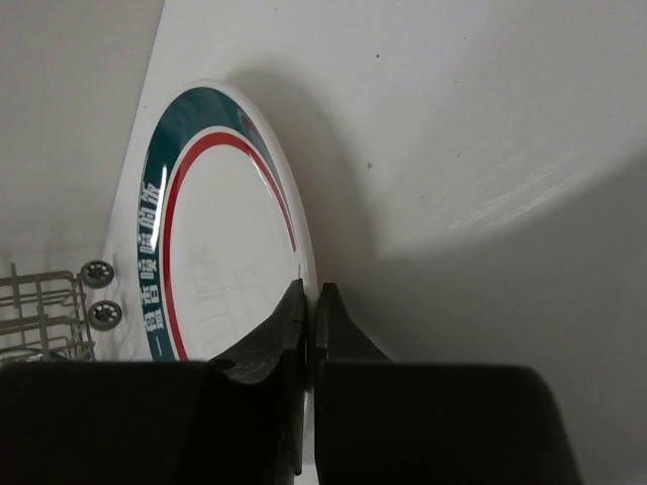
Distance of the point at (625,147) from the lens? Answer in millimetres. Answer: Close to 77 millimetres.
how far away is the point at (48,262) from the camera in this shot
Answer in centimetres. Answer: About 47.2 centimetres from the camera.
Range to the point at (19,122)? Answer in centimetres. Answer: Approximately 29.6 centimetres.
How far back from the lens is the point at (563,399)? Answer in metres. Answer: Looks like 0.091 metres.
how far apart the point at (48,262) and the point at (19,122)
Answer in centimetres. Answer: I'd say 23.6 centimetres.
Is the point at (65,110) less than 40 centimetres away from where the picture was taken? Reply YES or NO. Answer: YES
